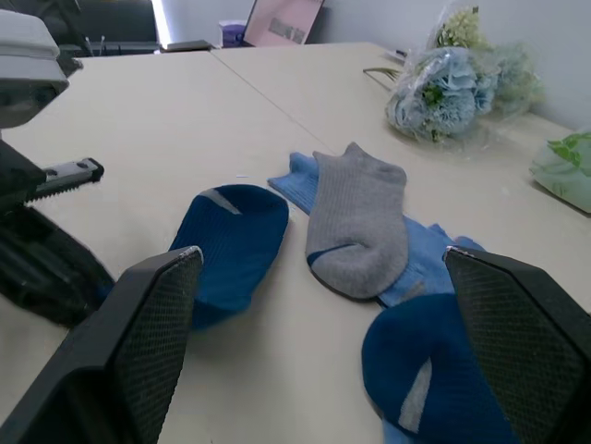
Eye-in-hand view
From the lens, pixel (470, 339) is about 89 mm away.
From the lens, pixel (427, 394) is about 185 mm away.
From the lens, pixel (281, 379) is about 198 mm away.
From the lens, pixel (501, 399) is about 76 mm away.
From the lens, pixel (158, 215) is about 285 mm away.
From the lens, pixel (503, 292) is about 75 mm away.
